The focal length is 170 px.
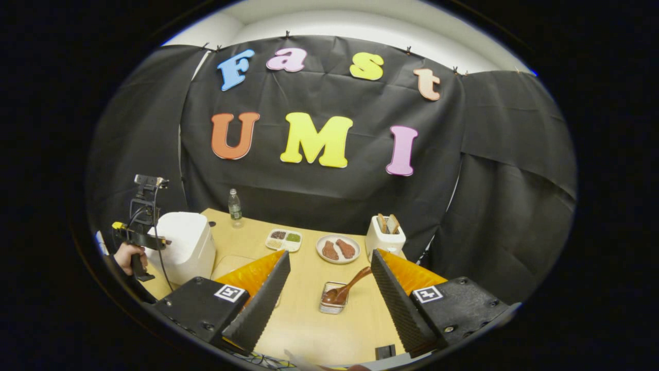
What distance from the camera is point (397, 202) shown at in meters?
0.915

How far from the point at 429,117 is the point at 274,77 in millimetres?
941

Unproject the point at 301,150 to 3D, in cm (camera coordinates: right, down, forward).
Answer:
(-15.5, -22.7, 84.7)

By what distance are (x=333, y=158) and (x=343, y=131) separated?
17.3cm

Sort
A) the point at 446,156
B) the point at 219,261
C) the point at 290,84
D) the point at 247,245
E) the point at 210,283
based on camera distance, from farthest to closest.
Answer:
the point at 446,156
the point at 290,84
the point at 247,245
the point at 219,261
the point at 210,283

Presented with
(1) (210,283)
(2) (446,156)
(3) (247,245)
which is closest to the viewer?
(1) (210,283)

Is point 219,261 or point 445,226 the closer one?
point 219,261

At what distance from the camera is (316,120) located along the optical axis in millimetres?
804

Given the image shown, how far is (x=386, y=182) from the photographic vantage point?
2.897 feet

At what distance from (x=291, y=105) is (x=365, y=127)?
0.419 meters

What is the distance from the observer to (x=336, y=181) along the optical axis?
88.4 centimetres

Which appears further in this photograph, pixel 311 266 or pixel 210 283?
pixel 311 266

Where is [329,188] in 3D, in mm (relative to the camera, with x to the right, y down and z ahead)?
(-11, -3, 892)

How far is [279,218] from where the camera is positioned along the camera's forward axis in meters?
0.932

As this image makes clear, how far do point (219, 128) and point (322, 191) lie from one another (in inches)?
29.31

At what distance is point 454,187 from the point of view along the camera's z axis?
2.931 ft

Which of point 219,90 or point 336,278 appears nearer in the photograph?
point 336,278

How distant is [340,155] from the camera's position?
2.804ft

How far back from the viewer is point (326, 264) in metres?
0.607

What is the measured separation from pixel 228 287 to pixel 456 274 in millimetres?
1150

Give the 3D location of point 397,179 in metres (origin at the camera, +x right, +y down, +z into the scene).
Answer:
(0.368, -0.059, 0.881)

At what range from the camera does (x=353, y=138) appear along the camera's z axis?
0.832 m

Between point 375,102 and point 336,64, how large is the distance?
35.6cm
